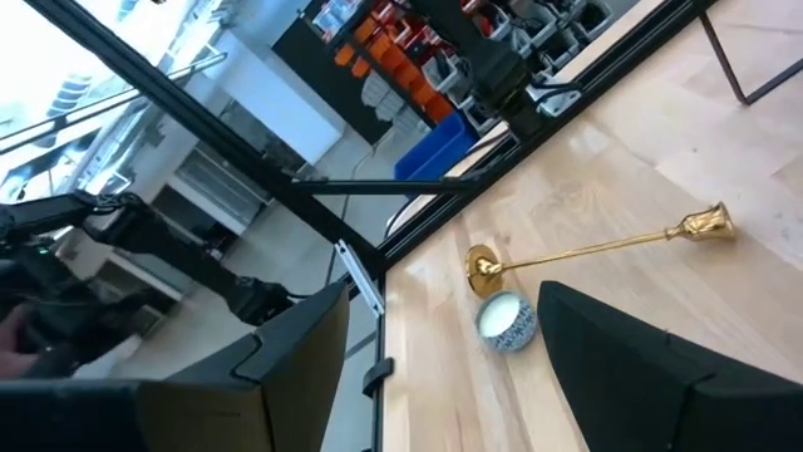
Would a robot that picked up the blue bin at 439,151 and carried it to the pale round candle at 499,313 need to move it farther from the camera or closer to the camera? closer
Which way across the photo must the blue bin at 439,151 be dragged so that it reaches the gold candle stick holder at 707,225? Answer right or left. right
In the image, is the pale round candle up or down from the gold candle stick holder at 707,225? down
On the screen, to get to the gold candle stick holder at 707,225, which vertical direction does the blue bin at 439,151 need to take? down
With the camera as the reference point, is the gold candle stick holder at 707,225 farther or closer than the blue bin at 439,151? closer
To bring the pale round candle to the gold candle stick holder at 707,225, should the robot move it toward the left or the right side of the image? right
